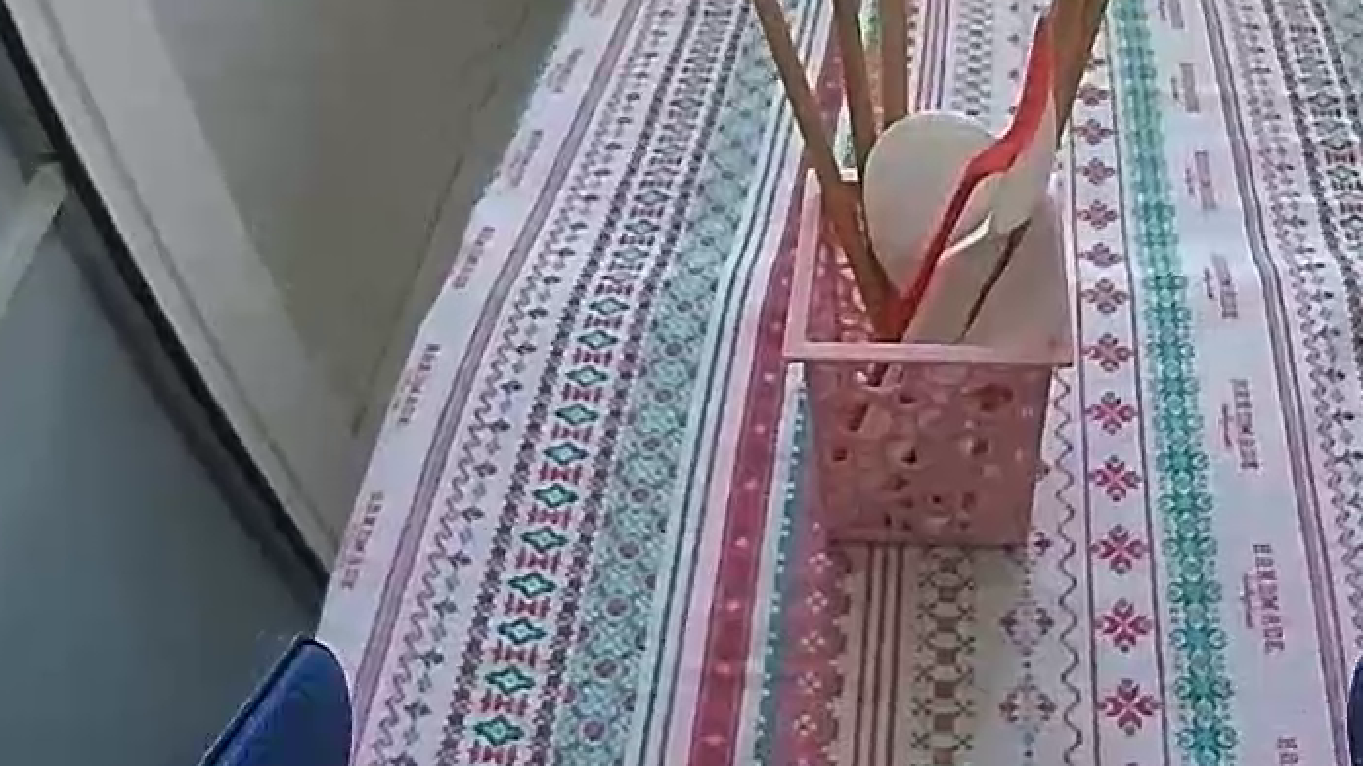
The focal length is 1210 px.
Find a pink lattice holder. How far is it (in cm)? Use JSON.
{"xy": [918, 440], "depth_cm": 35.3}
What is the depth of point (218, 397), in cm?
45.9
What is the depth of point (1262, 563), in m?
0.382
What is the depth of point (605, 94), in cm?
58.8
